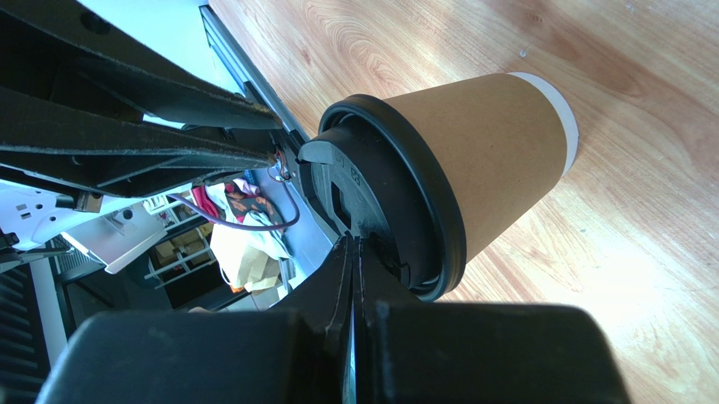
Distance from camera to pixel [85, 227]: does it exceed 50 centimetres?
Options: Yes | No
Yes

Compute the depth of pixel [210, 269] in camera coordinates.
Options: 1286.1 centimetres | 767.8 centimetres | 2154.3 centimetres | 458.4 centimetres
458.4 centimetres

closer one? pixel [56, 155] / pixel [186, 111]
Options: pixel [186, 111] | pixel [56, 155]
pixel [56, 155]

What's the straight distance from pixel [148, 296] over to pixel [210, 269]?
Options: 82.6 centimetres | 48.6 centimetres
82.6 centimetres

More than 30 centimetres between the camera and pixel [606, 24]?
Options: No | Yes
No

the depth at pixel [148, 296]?
Options: 1163.0 centimetres | 448.1 centimetres | 721.9 centimetres
448.1 centimetres

Kindly provide the distance between pixel [606, 24] and pixel [56, 155].
Options: 22.1 centimetres | 38.3 centimetres
22.1 centimetres

what is distance between pixel [186, 111] and pixel [85, 227]
Options: 87.2 centimetres | 23.1 centimetres | 11.9 centimetres | 44.9 centimetres
87.2 centimetres

